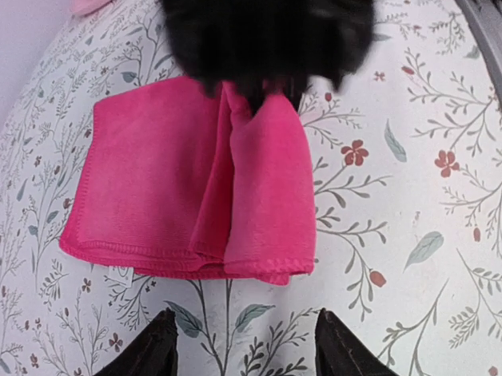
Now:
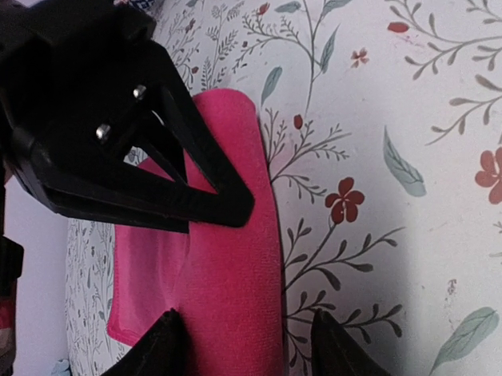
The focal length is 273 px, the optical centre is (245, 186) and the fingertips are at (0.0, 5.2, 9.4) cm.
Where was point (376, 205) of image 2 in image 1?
[376, 160]
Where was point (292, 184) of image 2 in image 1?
[316, 133]
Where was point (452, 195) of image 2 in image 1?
[421, 166]
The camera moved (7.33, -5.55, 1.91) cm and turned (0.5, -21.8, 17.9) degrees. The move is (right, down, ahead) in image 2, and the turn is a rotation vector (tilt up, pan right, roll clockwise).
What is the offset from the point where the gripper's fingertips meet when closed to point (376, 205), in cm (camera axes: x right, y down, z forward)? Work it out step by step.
In image 1: (376, 160)
Lens distortion: large, but it mostly cancels out here
With the camera's turn undone = (376, 160) rotated by (-0.5, 21.8, -17.9) degrees = (518, 84)
Shift in x = 518 − 376 = 142 px
Pixels from centre = 518 − 245 = 273 px
Depth = (focal length × move right − pixels from centre × move ahead) / shift = (273 × 7.33 − 273 × 1.91) / 142 = (2001.09 − 521.43) / 142 = 1479.66 / 142 = 10.4 cm
Right of the camera ≈ 5.4 cm
Down from the camera ≈ 0.8 cm
From the fingertips = (right, down, depth) − fingertips = (5.4, 0.8, 10.4) − (0.0, 5.2, 9.4) = (5.4, -4.4, 1.0) cm
Between the fingers? no
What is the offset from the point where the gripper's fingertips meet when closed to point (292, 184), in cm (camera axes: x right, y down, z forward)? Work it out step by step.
In image 1: (316, 133)
Lens distortion: small
With the camera's turn undone = (316, 133) rotated by (-0.5, 21.8, -17.9) degrees = (418, 85)
Shift in x = 418 − 292 = 126 px
Pixels from centre = 418 − 245 = 173 px
Depth = (focal length × move right − pixels from centre × move ahead) / shift = (273 × 7.33 − 173 × 1.91) / 126 = (2001.09 − 330.43) / 126 = 1670.66 / 126 = 13.3 cm
Right of the camera = (x − centre x) × depth / focal length = (292 − 245) × 13.3 / 273 = 2.3 cm
Down from the camera = (y − centre y) × depth / focal length = (184 − 186) × 13.3 / 273 = -0.1 cm
From the fingertips = (right, down, depth) − fingertips = (2.3, -0.1, 13.3) − (0.0, 5.2, 9.4) = (2.3, -5.3, 3.9) cm
Between the fingers? no
